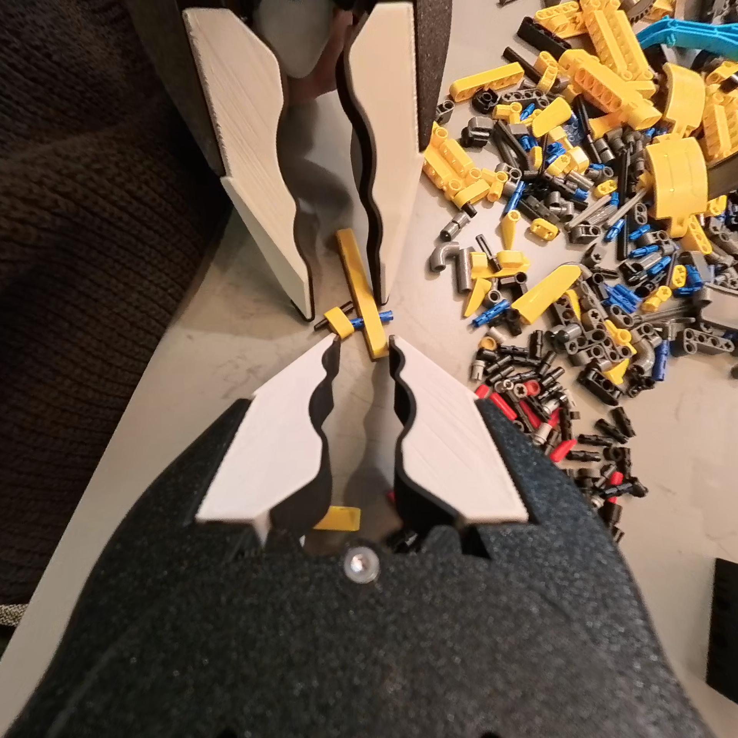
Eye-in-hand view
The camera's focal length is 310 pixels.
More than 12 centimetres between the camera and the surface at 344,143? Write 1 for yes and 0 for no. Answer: 1
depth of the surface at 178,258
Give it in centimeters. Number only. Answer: 14
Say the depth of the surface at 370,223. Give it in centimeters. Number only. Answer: 14
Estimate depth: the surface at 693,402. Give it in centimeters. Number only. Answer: 18
